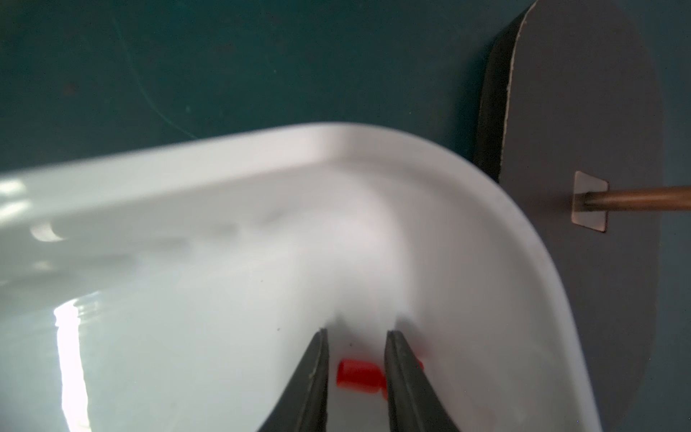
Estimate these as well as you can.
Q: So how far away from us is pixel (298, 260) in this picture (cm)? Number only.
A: 10
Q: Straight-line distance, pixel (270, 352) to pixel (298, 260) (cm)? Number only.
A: 4
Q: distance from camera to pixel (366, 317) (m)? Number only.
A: 0.11
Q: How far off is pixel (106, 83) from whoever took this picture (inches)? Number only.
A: 4
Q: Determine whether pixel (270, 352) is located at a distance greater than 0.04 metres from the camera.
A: yes
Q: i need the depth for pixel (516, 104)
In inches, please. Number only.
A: 5
